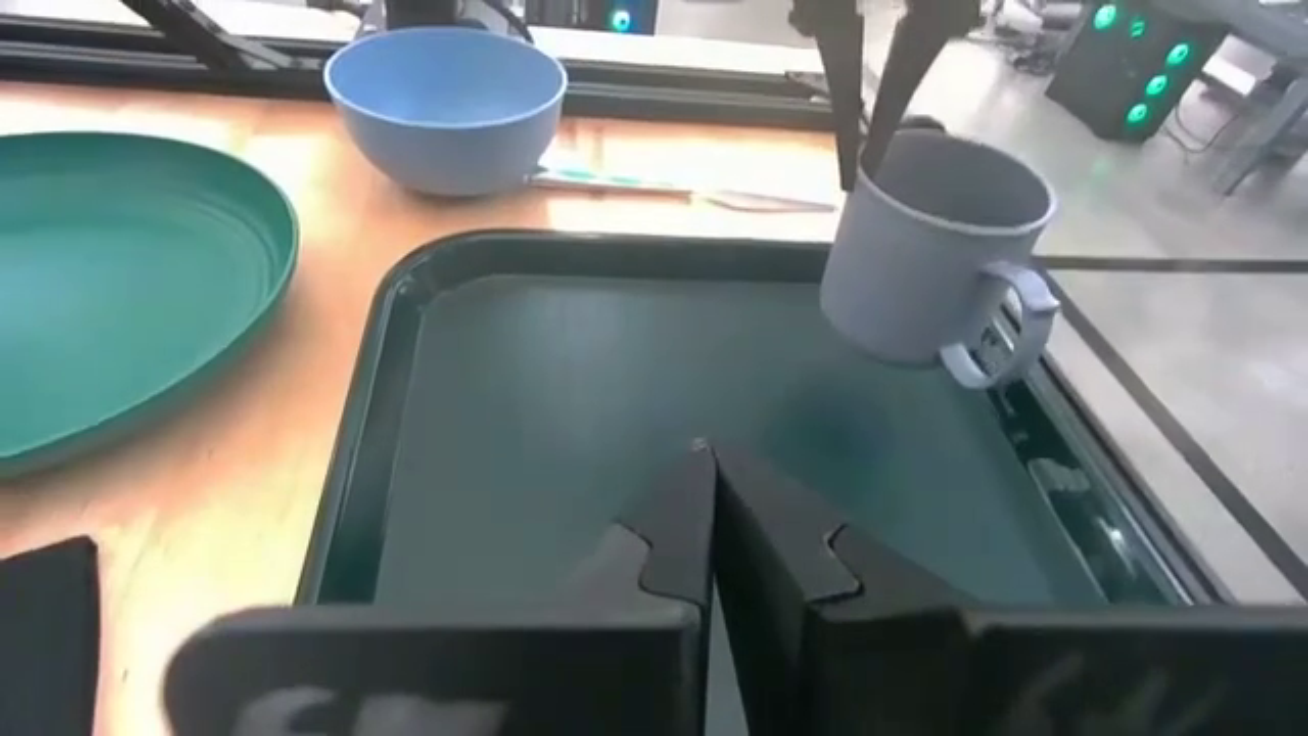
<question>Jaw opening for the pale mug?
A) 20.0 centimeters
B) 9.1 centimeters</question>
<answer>B)</answer>
